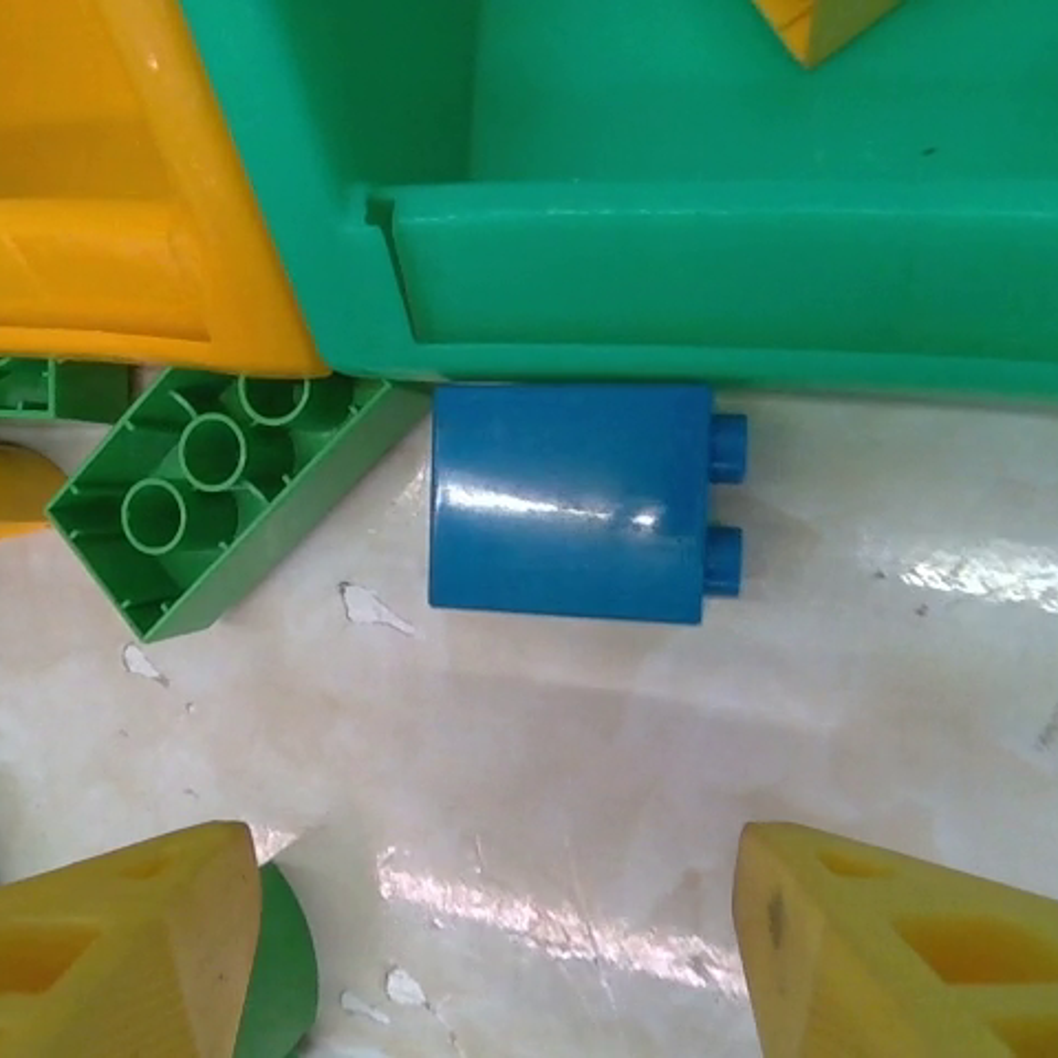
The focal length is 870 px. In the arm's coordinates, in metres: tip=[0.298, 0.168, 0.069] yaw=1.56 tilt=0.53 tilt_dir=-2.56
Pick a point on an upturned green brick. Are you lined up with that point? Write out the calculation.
Upturned green brick: pixel (217, 499)
Where the gripper would land: (600, 736)
Gap right in the picture ≈ -0.064 m
Gap up in the picture ≈ 0.041 m
Picture right, in the arm's axes = (cos(yaw), sin(yaw)) = (cos(1.56), sin(1.56)) = (0.011, 1.000)
Picture up, in the arm's axes = (-sin(yaw), cos(yaw)) = (-1.000, 0.011)
Move = gap right × picture right + gap up × picture up = -0.064 × (0.011, 1.000) + 0.041 × (-1.000, 0.011) = (-0.042, -0.064) m
Goal = tip + move = (0.298, 0.168) + (-0.042, -0.064) = (0.256, 0.104) m
Length of the move = √((-0.042)² + (-0.064)²) = 0.077 m
Lined up (within 0.02 m)? 0.077 ≥ 0.02, so no
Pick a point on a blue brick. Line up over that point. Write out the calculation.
Blue brick: pixel (569, 501)
Where the gripper would land: (600, 736)
Gap right in the picture ≈ 0.002 m
Gap up in the picture ≈ 0.040 m
Picture right, in the arm's axes = (cos(yaw), sin(yaw)) = (cos(1.56), sin(1.56)) = (0.011, 1.000)
Picture up, in the arm's axes = (-sin(yaw), cos(yaw)) = (-1.000, 0.011)
Move = gap right × picture right + gap up × picture up = 0.002 × (0.011, 1.000) + 0.040 × (-1.000, 0.011) = (-0.040, 0.002) m
Goal = tip + move = (0.298, 0.168) + (-0.040, 0.002) = (0.258, 0.170) m
Length of the move = √((-0.040)² + 0.002²) = 0.040 m
Already lined up (within 0.02 m)? 0.040 ≥ 0.02, so no
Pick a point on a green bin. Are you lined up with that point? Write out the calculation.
Green bin: pixel (776, 267)
Where the gripper would land: (600, 736)
Gap right in the picture ≈ 0.028 m
Gap up in the picture ≈ 0.066 m
Picture right, in the arm's axes = (cos(yaw), sin(yaw)) = (cos(1.56), sin(1.56)) = (0.011, 1.000)
Picture up, in the arm's axes = (-sin(yaw), cos(yaw)) = (-1.000, 0.011)
Move = gap right × picture right + gap up × picture up = 0.028 × (0.011, 1.000) + 0.066 × (-1.000, 0.011) = (-0.066, 0.029) m
Goal = tip + move = (0.298, 0.168) + (-0.066, 0.029) = (0.232, 0.197) m
Length of the move = √((-0.066)² + 0.029²) = 0.072 m
Lined up (within 0.02 m)? 0.072 ≥ 0.02, so no
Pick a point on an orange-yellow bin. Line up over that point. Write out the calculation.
Orange-yellow bin: pixel (7, 243)
Where the gripper would land: (600, 736)
Gap right in the picture ≈ -0.080 m
Gap up in the picture ≈ 0.079 m
Picture right, in the arm's axes = (cos(yaw), sin(yaw)) = (cos(1.56), sin(1.56)) = (0.011, 1.000)
Picture up, in the arm's axes = (-sin(yaw), cos(yaw)) = (-1.000, 0.011)
Move = gap right × picture right + gap up × picture up = -0.080 × (0.011, 1.000) + 0.079 × (-1.000, 0.011) = (-0.080, -0.079) m
Goal = tip + move = (0.298, 0.168) + (-0.080, -0.079) = (0.218, 0.089) m
Length of the move = √((-0.080)² + (-0.079)²) = 0.112 m
Already lined up (within 0.02 m)? 0.112 ≥ 0.02, so no
